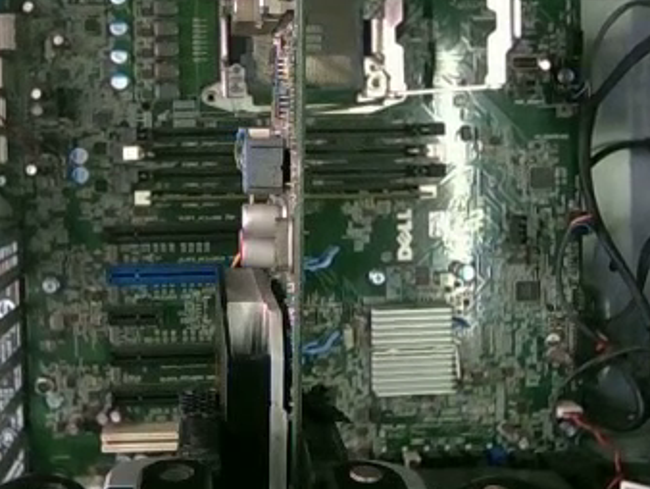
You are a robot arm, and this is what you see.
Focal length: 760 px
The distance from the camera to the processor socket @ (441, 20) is 38.4 cm.
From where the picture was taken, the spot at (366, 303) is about 39.5 cm away.
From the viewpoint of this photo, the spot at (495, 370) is 41.0 cm away.
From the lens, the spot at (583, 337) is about 41.6 cm away.
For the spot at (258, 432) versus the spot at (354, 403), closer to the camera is the spot at (258, 432).
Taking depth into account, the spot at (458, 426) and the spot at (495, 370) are 3.4 cm apart.
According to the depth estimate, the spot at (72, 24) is 35.5 cm from the camera.
